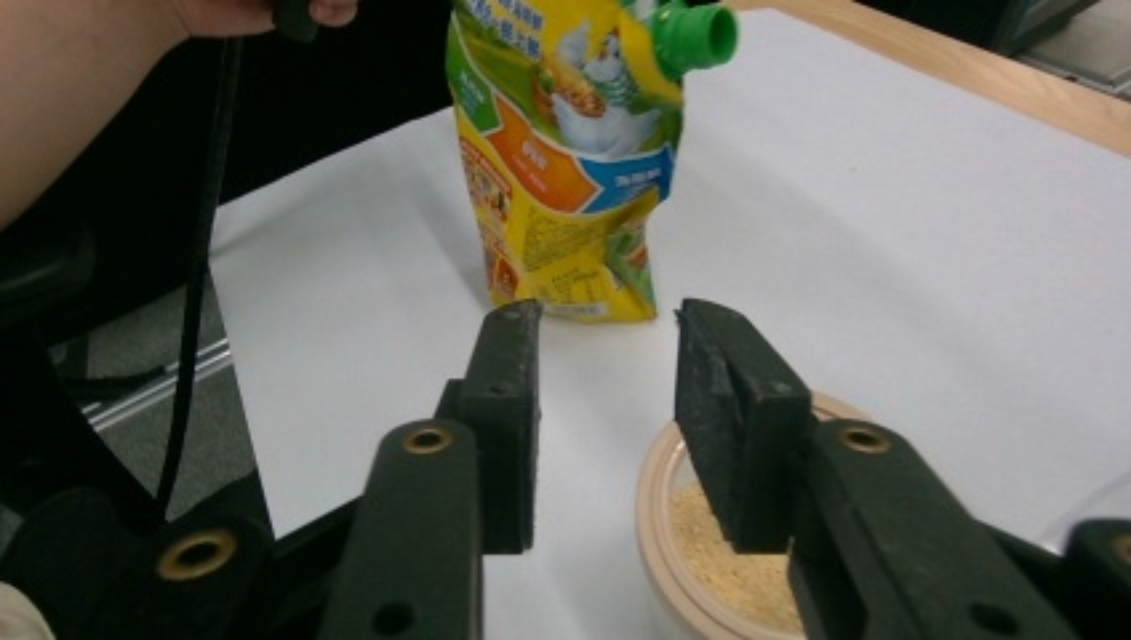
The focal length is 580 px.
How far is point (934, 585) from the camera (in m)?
0.048
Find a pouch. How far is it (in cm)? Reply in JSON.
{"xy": [566, 148], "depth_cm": 22.2}
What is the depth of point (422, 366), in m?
0.324
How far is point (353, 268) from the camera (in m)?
0.381
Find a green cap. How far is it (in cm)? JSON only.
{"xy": [694, 36], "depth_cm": 16.6}
